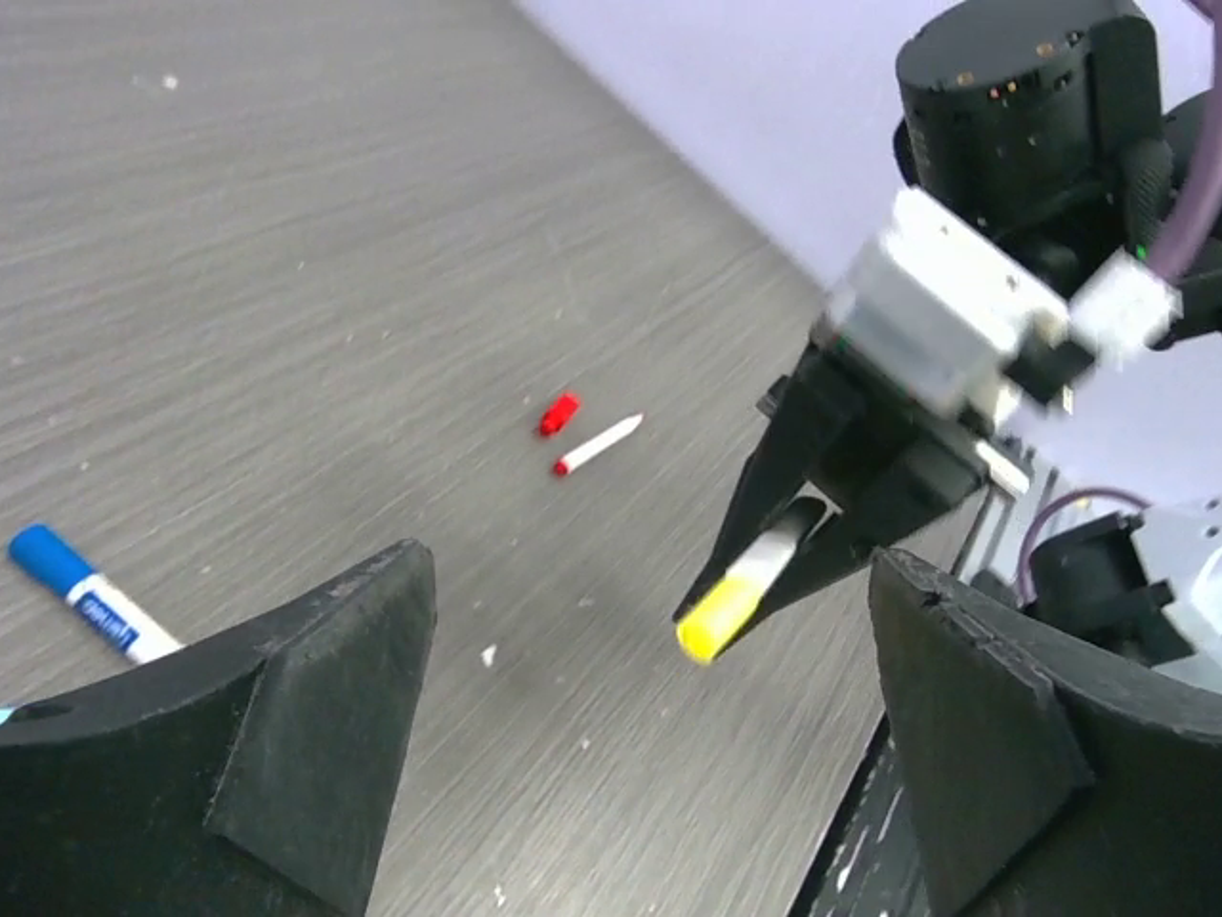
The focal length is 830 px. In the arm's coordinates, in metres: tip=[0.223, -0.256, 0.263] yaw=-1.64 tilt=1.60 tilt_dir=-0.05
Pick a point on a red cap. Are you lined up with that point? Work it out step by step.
Red cap: at (560, 413)
Spot straight below the gripper: (357, 898)
Error right in the image ≈ 0.052 m
Error up in the image ≈ 0.272 m
Image right, in the arm's axes = (cos(yaw), sin(yaw)) = (cos(-1.64), sin(-1.64)) = (-0.069, -0.998)
Image up, in the arm's axes = (-sin(yaw), cos(yaw)) = (0.998, -0.069)
Move = error right * image right + error up * image up = 0.052 * (-0.069, -0.998) + 0.272 * (0.998, -0.069) = (0.268, -0.071) m
Goal = tip + move = (0.223, -0.256) + (0.268, -0.071) = (0.491, -0.327) m
Distance to move = sqrt(0.268^2 + (-0.071)^2) = 0.277 m
Lined up (within 0.02 m)? 0.277 >= 0.02, so no
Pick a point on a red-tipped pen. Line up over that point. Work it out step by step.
Red-tipped pen: at (598, 444)
Spot straight below the gripper: (357, 898)
Error right in the image ≈ 0.080 m
Error up in the image ≈ 0.261 m
Image right, in the arm's axes = (cos(yaw), sin(yaw)) = (cos(-1.64), sin(-1.64)) = (-0.069, -0.998)
Image up, in the arm's axes = (-sin(yaw), cos(yaw)) = (0.998, -0.069)
Move = error right * image right + error up * image up = 0.080 * (-0.069, -0.998) + 0.261 * (0.998, -0.069) = (0.255, -0.098) m
Goal = tip + move = (0.223, -0.256) + (0.255, -0.098) = (0.478, -0.354) m
Distance to move = sqrt(0.255^2 + (-0.098)^2) = 0.273 m
Lined up to begin with (within 0.02 m)? 0.273 >= 0.02, so no
